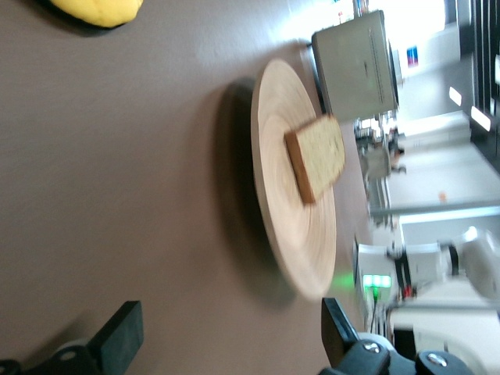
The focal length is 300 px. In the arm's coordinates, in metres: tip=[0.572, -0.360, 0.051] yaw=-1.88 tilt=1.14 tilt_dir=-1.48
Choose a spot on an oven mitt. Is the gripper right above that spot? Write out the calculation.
Oven mitt: at (103, 13)
Where the gripper would land: (155, 302)
Gap right in the image ≈ -0.070 m
Gap up in the image ≈ 0.154 m
Image right, in the arm's axes = (cos(yaw), sin(yaw)) = (cos(-1.88), sin(-1.88)) = (-0.304, -0.953)
Image up, in the arm's axes = (-sin(yaw), cos(yaw)) = (0.953, -0.304)
Move = gap right × image right + gap up × image up = -0.070 × (-0.304, -0.953) + 0.154 × (0.953, -0.304) = (0.168, 0.020) m
Target = tip + move = (0.572, -0.360) + (0.168, 0.020) = (0.740, -0.340) m
Length of the move = √(0.168² + 0.020²) = 0.169 m
Lined up (within 0.02 m)? 0.169 ≥ 0.02, so no
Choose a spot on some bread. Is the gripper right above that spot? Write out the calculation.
Bread: at (315, 146)
Where the gripper would land: (155, 302)
Gap right in the image ≈ 0.253 m
Gap up in the image ≈ 0.195 m
Image right, in the arm's axes = (cos(yaw), sin(yaw)) = (cos(-1.88), sin(-1.88)) = (-0.304, -0.953)
Image up, in the arm's axes = (-sin(yaw), cos(yaw)) = (0.953, -0.304)
Move = gap right × image right + gap up × image up = 0.253 × (-0.304, -0.953) + 0.195 × (0.953, -0.304) = (0.109, -0.300) m
Target = tip + move = (0.572, -0.360) + (0.109, -0.300) = (0.681, -0.660) m
Length of the move = √(0.109² + (-0.300)²) = 0.319 m
Lined up (within 0.02 m)? 0.319 ≥ 0.02, so no
